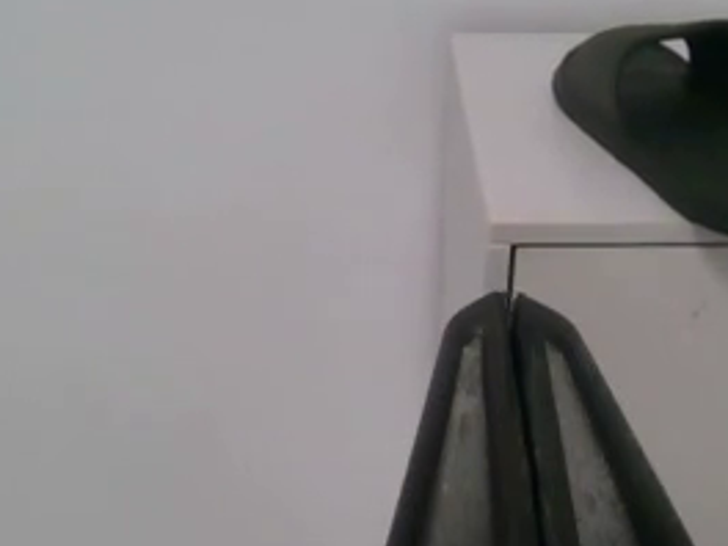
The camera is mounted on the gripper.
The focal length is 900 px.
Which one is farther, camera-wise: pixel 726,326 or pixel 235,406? pixel 235,406
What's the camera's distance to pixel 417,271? 63.2 centimetres
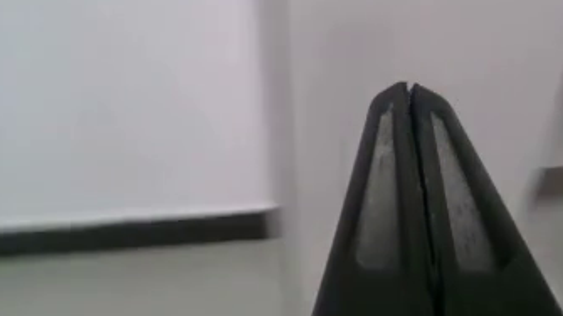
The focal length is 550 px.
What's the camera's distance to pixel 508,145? 41.4 centimetres
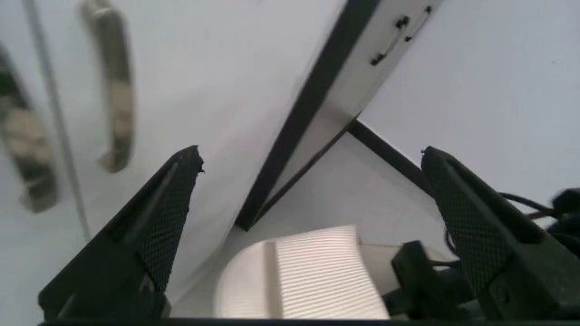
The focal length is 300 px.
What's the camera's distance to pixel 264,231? 89.1 centimetres
